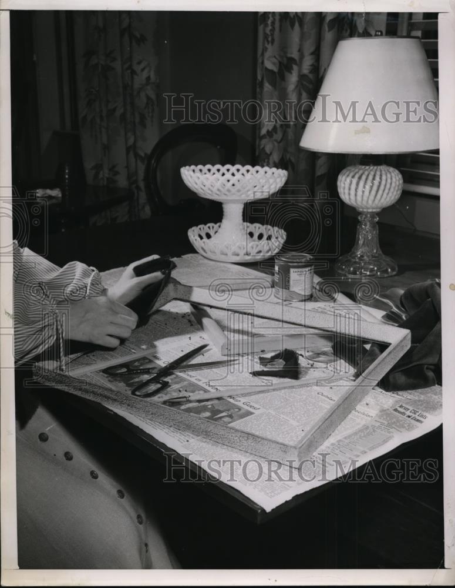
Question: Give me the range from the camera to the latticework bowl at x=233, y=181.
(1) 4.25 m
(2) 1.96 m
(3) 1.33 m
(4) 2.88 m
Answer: 2

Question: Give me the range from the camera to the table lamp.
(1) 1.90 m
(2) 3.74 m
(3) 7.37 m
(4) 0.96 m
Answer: 1

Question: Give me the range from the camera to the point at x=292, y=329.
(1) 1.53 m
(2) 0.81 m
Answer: 1

